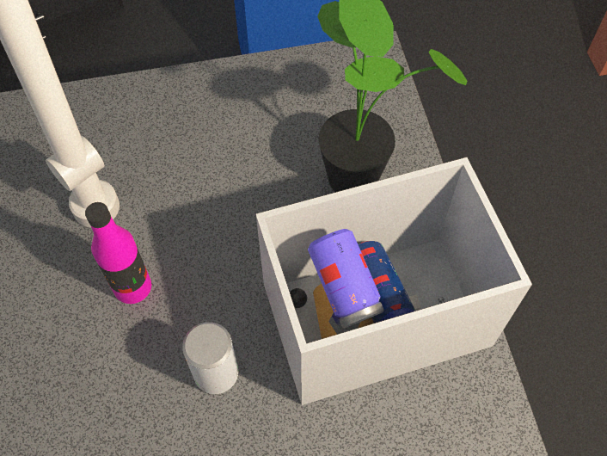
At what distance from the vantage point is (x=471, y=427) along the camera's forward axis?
1055 millimetres

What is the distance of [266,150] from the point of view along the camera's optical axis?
128.9cm

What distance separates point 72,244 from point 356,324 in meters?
0.495

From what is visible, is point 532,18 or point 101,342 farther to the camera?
point 532,18

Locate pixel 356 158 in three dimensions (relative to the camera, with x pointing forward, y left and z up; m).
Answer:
(1.148, -0.082, 0.107)

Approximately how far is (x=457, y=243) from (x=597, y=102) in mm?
1662

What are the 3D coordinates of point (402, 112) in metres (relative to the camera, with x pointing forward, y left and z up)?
(1.329, -0.178, 0.208)

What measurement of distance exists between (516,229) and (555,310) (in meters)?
0.278

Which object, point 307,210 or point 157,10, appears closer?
point 307,210

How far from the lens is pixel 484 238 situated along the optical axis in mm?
1007

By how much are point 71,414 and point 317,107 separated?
66.0 cm

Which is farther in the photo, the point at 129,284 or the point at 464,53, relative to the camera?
the point at 464,53

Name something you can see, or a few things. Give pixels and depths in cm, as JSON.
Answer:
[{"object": "jar", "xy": [346, 277], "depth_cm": 96.1}, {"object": "can", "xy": [211, 357], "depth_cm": 97.8}, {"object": "bottle", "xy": [118, 256], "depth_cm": 102.2}, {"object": "ball", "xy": [298, 298], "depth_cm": 111.8}]

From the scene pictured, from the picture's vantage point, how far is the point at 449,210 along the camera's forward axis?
43.77 inches

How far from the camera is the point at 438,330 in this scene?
3.173 ft

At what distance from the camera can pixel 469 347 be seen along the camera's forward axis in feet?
3.540

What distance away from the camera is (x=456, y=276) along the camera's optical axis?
1.158 meters

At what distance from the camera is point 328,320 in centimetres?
105.1
